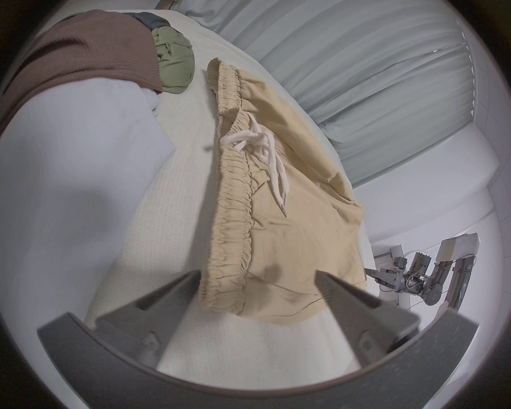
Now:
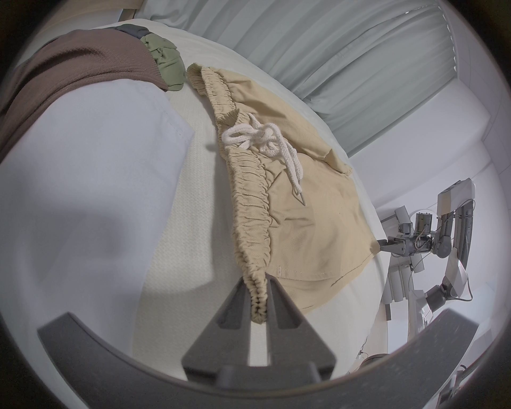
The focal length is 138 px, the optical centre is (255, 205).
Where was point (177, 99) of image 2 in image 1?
[172, 104]
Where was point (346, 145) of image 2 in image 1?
[353, 176]
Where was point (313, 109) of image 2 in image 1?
[325, 134]
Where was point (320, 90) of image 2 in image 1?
[336, 118]
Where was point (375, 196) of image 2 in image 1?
[372, 231]
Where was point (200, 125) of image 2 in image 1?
[187, 140]
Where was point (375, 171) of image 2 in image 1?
[376, 206]
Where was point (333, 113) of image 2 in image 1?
[345, 142]
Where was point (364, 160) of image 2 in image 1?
[368, 194]
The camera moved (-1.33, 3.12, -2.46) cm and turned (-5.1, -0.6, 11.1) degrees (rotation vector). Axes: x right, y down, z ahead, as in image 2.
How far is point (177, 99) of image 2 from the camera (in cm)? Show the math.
Match in image 1: (172, 104)
Lens distortion: too large to triangulate
Depth ≈ 13.0 cm
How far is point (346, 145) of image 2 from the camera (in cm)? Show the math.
Match in image 1: (353, 176)
Lens distortion: too large to triangulate
Depth ≈ 162.0 cm
